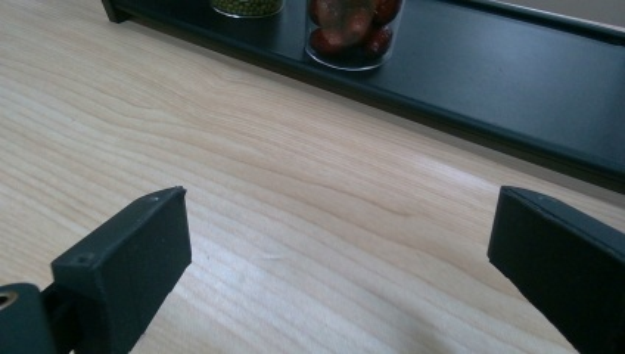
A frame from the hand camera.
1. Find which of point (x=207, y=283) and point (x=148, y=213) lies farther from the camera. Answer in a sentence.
Point (x=207, y=283) is the more distant one.
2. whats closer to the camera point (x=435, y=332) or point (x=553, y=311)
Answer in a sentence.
Point (x=553, y=311) is nearer the lens.
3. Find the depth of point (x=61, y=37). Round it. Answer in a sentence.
It's 24 centimetres away.
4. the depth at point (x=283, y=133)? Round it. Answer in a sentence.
Point (x=283, y=133) sits about 18 centimetres away.
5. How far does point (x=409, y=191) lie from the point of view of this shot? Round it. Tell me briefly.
Maybe 16 centimetres.
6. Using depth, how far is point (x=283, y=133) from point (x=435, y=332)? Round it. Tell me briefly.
About 12 centimetres apart.
